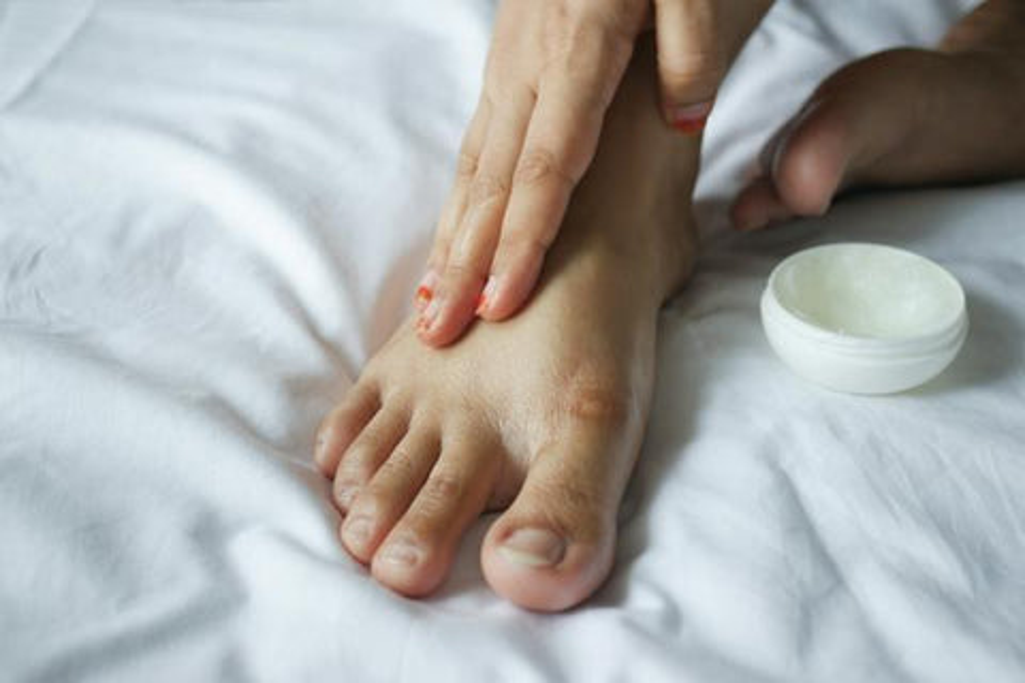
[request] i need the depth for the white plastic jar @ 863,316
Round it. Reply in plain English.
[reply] The white plastic jar @ 863,316 appears at a camera distance of 55 cm.
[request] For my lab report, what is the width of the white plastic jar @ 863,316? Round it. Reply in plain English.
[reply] For the white plastic jar @ 863,316, the width is 7 cm.
